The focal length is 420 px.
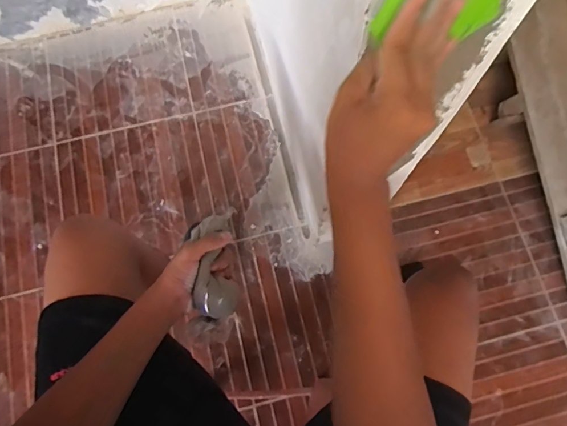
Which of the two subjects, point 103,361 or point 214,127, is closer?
point 103,361

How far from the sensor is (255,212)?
43.74 inches

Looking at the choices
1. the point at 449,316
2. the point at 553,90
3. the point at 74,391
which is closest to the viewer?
the point at 74,391

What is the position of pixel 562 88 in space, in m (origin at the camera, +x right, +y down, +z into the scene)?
(0.683, -0.304, 1.005)

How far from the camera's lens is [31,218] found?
3.647 feet

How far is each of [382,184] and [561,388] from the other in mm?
1020

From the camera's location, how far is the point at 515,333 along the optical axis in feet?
3.424

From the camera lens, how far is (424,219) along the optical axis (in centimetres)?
113.2

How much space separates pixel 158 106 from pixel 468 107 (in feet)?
2.948

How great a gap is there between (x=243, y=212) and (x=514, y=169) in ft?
2.520

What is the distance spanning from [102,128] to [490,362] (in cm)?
120.4

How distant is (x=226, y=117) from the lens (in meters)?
1.191

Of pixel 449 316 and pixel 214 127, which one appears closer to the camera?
pixel 449 316

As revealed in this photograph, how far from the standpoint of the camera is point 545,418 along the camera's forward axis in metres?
0.991

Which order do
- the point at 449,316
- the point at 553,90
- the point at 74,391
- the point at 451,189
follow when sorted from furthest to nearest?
the point at 451,189
the point at 553,90
the point at 449,316
the point at 74,391

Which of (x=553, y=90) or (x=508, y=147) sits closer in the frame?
(x=553, y=90)

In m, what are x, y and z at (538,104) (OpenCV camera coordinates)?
(0.627, -0.266, 1.008)

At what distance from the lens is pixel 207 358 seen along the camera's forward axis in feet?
3.326

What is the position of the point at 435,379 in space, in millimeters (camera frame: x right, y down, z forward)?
(183, 200, 496)

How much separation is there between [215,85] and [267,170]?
0.307 meters

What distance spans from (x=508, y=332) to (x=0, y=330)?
1.269m

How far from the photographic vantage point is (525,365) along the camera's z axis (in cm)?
102.6

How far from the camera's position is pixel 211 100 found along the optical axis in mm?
1206
